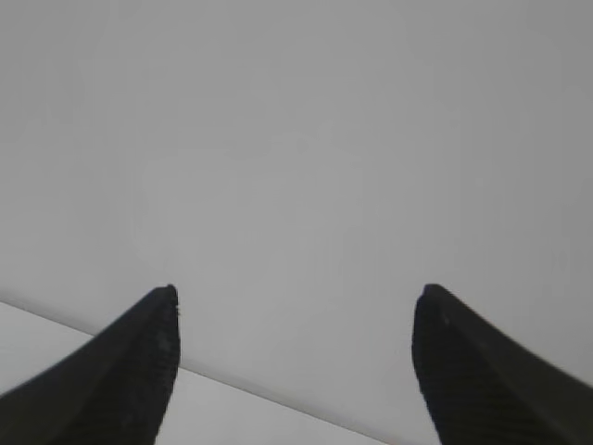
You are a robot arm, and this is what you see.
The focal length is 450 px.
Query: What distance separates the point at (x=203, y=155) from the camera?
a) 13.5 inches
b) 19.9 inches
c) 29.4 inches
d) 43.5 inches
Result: b
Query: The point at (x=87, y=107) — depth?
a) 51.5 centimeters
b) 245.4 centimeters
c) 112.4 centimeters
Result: a
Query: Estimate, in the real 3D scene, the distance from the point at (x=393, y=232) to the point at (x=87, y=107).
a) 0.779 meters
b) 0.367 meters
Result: b
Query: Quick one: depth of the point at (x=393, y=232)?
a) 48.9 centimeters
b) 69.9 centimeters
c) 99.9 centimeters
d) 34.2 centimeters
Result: a
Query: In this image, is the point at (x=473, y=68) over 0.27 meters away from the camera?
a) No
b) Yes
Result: b
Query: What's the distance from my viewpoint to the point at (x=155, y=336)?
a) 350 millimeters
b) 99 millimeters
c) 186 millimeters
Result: b
